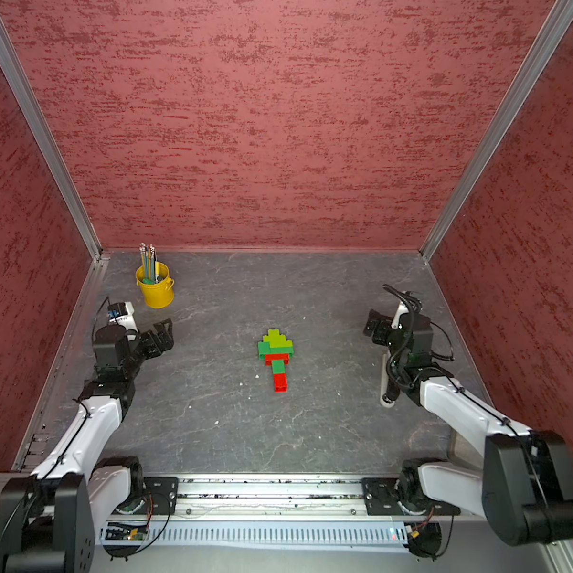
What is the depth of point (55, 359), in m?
1.017
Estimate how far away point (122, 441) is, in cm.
83.6
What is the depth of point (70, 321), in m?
1.101
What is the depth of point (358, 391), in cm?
91.6
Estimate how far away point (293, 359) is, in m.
0.965
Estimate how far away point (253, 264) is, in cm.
119.8
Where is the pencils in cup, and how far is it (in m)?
(149, 263), 1.003 m
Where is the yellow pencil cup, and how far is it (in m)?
(158, 289), 1.014 m
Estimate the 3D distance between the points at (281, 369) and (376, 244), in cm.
62.1
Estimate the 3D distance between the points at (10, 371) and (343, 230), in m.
1.043
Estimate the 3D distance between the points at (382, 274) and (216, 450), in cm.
77.5
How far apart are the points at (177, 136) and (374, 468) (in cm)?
96.4
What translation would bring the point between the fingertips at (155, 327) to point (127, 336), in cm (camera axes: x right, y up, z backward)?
-0.8, 0.5, 18.3
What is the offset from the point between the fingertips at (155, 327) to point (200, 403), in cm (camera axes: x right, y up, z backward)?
11.1, -19.8, -1.9
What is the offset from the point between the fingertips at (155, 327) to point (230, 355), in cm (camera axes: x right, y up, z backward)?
18.3, -9.1, -10.8
